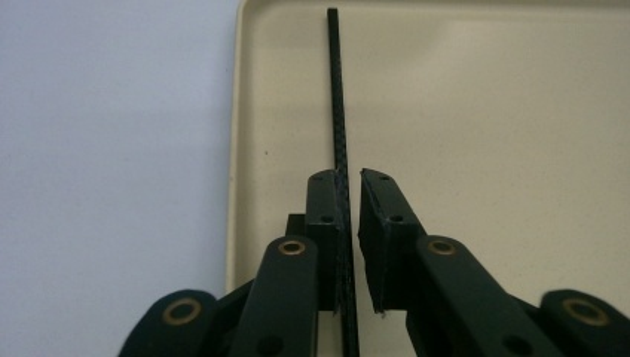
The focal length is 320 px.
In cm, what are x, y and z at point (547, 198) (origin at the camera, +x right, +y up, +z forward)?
(10.0, -0.9, 13.8)

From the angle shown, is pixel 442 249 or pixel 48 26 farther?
pixel 48 26

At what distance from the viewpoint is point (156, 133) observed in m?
0.142

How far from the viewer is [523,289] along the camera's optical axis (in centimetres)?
11.7

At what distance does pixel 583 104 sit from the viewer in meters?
0.171

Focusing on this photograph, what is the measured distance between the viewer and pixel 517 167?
0.478 feet

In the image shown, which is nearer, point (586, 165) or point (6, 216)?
point (6, 216)

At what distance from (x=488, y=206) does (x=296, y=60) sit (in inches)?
4.56

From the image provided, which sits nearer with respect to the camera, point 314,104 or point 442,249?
point 442,249

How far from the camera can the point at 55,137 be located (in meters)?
0.136

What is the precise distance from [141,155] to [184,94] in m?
0.038

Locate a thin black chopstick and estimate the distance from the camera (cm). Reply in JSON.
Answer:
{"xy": [336, 112], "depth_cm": 15.0}

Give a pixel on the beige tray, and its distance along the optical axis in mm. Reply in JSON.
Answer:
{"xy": [235, 149], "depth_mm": 122}

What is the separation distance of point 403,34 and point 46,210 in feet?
0.634

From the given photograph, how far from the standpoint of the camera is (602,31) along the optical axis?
20.9 cm

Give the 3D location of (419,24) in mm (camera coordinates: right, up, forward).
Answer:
(64, 94, 196)

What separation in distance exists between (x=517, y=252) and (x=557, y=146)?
6.6cm

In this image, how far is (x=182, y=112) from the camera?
0.488ft

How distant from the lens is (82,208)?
0.397ft
